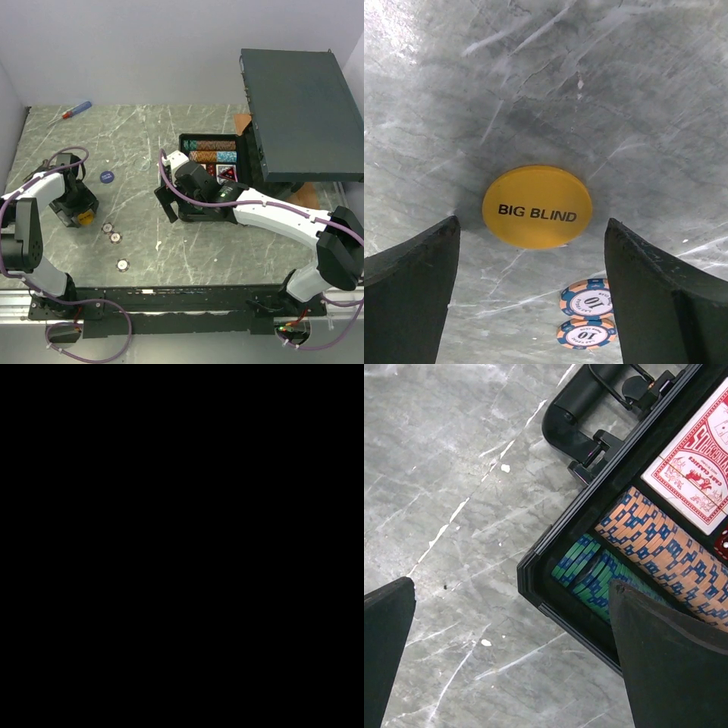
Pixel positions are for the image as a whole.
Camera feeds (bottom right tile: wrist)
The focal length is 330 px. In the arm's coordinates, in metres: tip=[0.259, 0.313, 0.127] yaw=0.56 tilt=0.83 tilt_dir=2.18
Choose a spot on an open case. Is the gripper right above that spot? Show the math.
Open case: pixel (534, 583)
Where the gripper would land: (519, 569)
Error right in the picture ≈ 0.009 m
Error up in the picture ≈ -0.009 m
Picture right, in the arm's axes = (cos(yaw), sin(yaw)) = (cos(0.56), sin(0.56)) = (0.847, 0.531)
Picture up, in the arm's axes = (-sin(yaw), cos(yaw)) = (-0.531, 0.847)
Move = error right × picture right + error up × picture up = 0.009 × (0.847, 0.531) + (-0.009) × (-0.531, 0.847) = (0.012, -0.003) m
New position = tip + move = (0.259, 0.313) + (0.012, -0.003) = (0.271, 0.310) m
Distance to move = √(0.012² + (-0.003)²) = 0.012 m
Lined up (within 0.02 m)? 0.012 < 0.02, so yes
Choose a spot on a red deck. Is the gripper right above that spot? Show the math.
Red deck: pixel (718, 455)
Where the gripper would land: (519, 569)
Error right in the picture ≈ 0.138 m
Error up in the picture ≈ 0.079 m
Picture right, in the arm's axes = (cos(yaw), sin(yaw)) = (cos(0.56), sin(0.56)) = (0.847, 0.531)
Picture up, in the arm's axes = (-sin(yaw), cos(yaw)) = (-0.531, 0.847)
Move = error right × picture right + error up × picture up = 0.138 × (0.847, 0.531) + 0.079 × (-0.531, 0.847) = (0.075, 0.140) m
New position = tip + move = (0.259, 0.313) + (0.075, 0.140) = (0.334, 0.453) m
Distance to move = √(0.075² + 0.140²) = 0.159 m
Lined up (within 0.02 m)? 0.159 ≥ 0.02, so no
